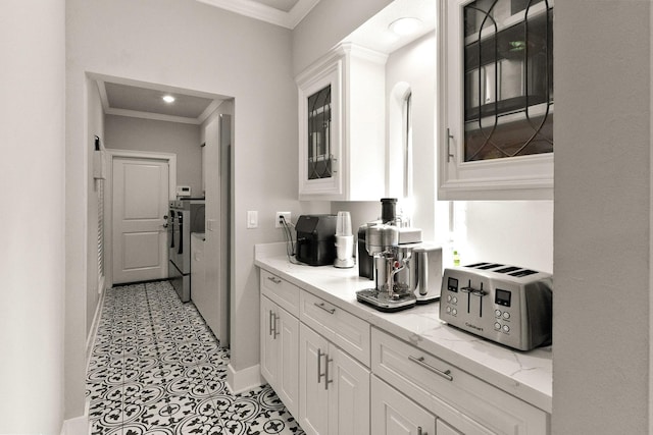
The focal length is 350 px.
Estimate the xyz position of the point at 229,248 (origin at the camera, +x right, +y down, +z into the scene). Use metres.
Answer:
(-0.78, 0.25, 2.81)

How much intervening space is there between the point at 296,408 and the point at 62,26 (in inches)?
88.3

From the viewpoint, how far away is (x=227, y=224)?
2773 mm

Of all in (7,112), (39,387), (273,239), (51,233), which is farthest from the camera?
(273,239)

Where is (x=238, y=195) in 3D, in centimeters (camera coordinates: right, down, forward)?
(-59, -15, 233)

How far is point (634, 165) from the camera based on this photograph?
439mm

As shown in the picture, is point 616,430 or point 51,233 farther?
point 51,233

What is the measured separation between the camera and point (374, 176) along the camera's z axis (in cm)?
212

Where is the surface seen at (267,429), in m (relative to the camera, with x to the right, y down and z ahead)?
(-0.33, 1.19, 1.96)

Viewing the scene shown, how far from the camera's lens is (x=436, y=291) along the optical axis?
1407 mm

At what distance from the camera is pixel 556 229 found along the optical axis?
0.53 meters

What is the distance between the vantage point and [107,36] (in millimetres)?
1919

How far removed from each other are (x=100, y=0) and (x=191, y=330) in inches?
107

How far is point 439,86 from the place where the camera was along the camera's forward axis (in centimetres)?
139

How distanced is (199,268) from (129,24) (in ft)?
7.64

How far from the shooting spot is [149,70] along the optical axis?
2027 mm

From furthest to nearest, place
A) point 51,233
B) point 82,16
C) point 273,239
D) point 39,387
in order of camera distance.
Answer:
point 273,239 > point 82,16 > point 51,233 > point 39,387

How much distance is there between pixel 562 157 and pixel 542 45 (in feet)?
2.54

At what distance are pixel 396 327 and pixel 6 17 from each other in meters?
1.28

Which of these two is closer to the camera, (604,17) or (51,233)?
(604,17)

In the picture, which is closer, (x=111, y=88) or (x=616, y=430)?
(x=616, y=430)

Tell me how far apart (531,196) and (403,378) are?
72 cm

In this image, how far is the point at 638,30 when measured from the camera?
1.42 ft
